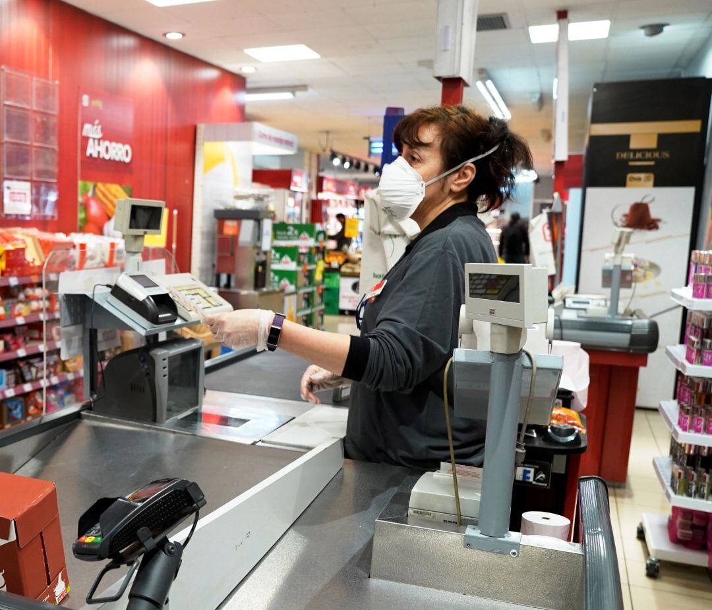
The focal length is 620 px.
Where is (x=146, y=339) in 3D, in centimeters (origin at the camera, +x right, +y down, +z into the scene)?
(-82, 13, 242)

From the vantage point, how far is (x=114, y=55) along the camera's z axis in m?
6.77

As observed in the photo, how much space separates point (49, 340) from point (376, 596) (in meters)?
3.63

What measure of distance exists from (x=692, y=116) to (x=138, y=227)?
649cm

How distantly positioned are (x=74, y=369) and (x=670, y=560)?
3.64m

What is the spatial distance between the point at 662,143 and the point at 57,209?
635cm

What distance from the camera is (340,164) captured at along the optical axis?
14.5 meters

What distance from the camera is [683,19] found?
638 centimetres

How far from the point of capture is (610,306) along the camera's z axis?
4898 millimetres

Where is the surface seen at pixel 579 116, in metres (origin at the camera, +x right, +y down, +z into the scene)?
(4.18, -3.53, 11.59)

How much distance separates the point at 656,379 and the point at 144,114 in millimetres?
6483

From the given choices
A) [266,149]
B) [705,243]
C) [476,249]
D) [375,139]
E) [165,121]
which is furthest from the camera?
[375,139]

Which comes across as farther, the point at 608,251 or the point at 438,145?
the point at 608,251

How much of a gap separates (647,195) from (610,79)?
2998 mm

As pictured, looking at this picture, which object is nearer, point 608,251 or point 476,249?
point 476,249

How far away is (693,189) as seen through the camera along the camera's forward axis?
6.71m

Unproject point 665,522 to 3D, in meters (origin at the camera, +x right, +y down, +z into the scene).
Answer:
(1.84, 1.29, 3.68)

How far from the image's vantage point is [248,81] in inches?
381

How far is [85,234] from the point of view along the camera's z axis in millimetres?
5977

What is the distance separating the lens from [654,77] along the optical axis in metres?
8.88

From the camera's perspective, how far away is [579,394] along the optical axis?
273cm

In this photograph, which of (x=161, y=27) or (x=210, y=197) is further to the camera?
(x=210, y=197)

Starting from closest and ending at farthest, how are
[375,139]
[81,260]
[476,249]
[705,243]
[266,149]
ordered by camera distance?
1. [476,249]
2. [81,260]
3. [705,243]
4. [266,149]
5. [375,139]
